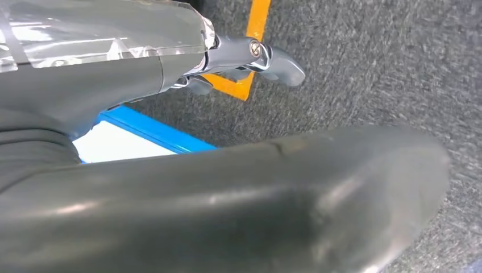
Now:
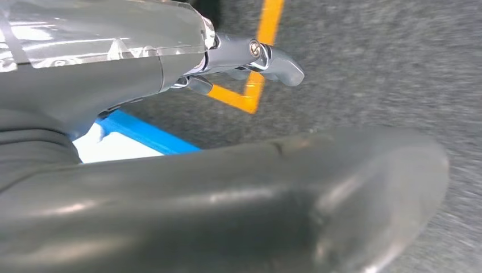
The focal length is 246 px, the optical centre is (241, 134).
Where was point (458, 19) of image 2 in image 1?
out of view
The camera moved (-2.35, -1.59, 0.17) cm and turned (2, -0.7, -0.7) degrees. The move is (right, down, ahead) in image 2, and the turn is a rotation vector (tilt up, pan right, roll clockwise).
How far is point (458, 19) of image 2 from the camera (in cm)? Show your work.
Match in image 1: out of view, so can't triangulate
Depth ~ 16.5 cm
